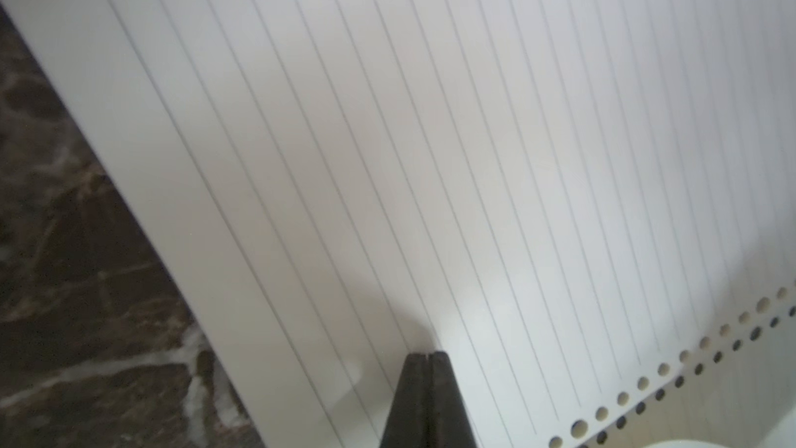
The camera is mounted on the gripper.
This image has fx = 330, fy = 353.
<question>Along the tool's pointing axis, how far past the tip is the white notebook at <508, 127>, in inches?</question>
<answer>about 1.1 inches</answer>
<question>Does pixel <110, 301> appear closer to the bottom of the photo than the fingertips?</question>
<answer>no</answer>
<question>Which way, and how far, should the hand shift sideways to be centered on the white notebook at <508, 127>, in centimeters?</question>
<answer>right: 2.4 centimeters</answer>
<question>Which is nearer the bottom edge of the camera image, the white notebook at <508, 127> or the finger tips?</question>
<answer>the finger tips</answer>
